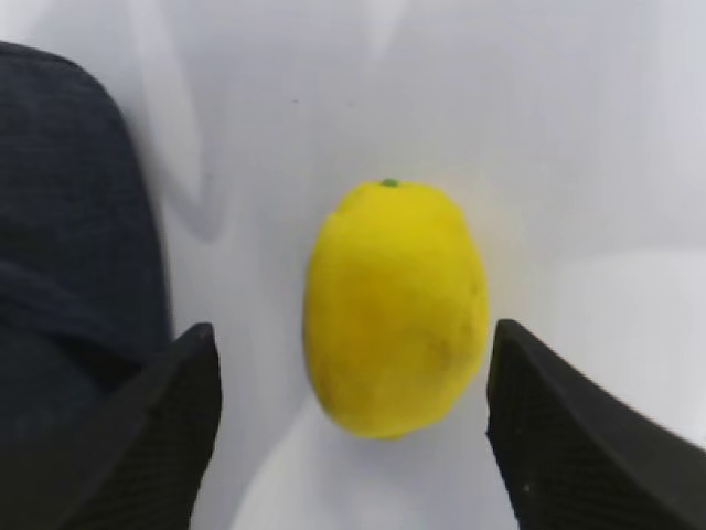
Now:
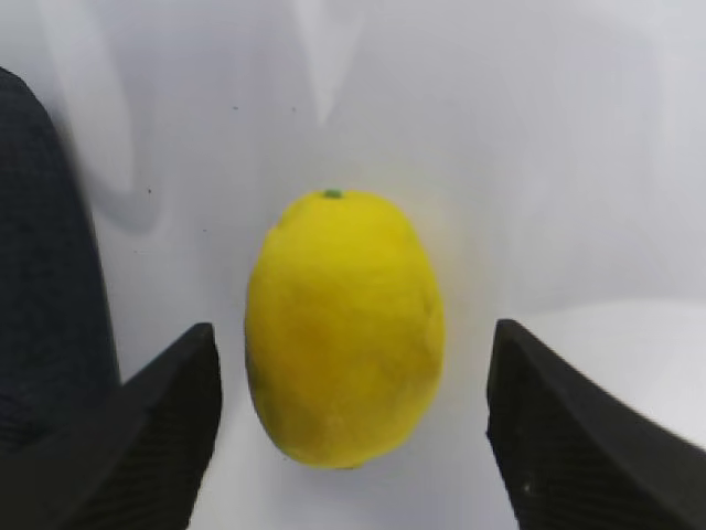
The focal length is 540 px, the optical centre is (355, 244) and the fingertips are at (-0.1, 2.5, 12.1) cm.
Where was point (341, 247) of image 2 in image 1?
[398, 233]
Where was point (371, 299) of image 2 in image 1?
[422, 279]
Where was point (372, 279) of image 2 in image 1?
[423, 261]
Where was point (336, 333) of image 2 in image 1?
[390, 311]
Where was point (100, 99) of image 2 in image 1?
[174, 97]
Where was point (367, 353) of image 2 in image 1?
[416, 330]
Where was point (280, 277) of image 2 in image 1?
[338, 258]
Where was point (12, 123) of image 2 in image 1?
[93, 116]
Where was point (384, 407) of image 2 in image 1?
[428, 381]
